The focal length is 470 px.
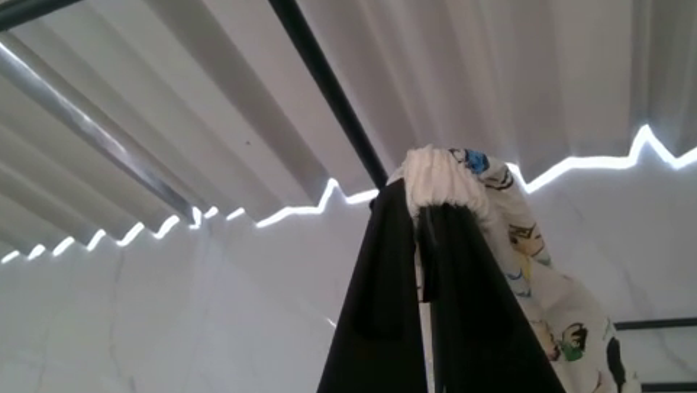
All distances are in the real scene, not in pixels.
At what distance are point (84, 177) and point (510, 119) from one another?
1.409m

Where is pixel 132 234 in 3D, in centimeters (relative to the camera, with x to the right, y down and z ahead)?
(-85.6, 15.1, 192.4)

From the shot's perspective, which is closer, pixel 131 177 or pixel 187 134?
pixel 187 134

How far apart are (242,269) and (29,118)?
77.7cm

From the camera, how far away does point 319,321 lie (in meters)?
1.433

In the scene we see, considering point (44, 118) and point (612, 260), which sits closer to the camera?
point (612, 260)

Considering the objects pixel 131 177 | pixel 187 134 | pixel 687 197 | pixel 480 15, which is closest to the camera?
pixel 480 15

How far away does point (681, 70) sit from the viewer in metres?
1.042

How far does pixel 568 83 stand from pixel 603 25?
0.183 meters

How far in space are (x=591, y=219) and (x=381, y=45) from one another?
73.6 cm

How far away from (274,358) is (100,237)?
102.8 centimetres

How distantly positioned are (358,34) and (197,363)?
1129 mm

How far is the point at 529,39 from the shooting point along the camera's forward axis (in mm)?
1035

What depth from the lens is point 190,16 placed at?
109.3cm

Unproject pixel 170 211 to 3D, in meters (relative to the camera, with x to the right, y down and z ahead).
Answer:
(-0.656, 0.055, 1.784)

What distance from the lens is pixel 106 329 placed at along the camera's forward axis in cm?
175.9

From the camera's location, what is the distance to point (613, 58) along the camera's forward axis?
1037mm

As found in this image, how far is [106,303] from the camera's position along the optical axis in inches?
71.50

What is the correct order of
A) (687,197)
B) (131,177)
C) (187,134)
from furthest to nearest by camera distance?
(131,177), (187,134), (687,197)

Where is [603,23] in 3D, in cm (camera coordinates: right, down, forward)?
(53.6, -36.3, 96.6)

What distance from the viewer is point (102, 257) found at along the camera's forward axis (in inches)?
76.44

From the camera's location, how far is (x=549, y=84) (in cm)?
114.7
